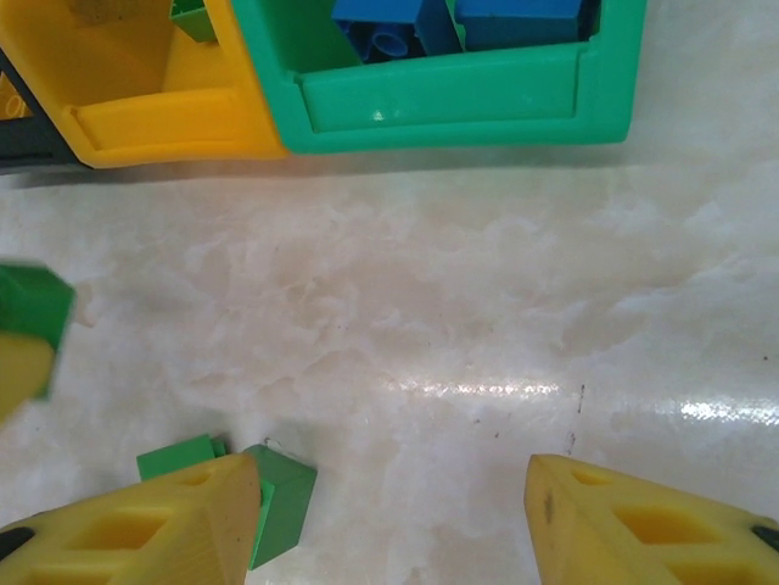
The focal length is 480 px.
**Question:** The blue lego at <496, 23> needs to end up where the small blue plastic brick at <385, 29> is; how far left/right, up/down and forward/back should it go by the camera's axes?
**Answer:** left by 0.037 metres, then down by 0.001 metres, then forward by 0.002 metres

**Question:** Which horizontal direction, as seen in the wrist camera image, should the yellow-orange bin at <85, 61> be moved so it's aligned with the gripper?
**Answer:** right

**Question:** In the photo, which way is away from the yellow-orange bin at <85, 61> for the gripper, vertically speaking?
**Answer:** down

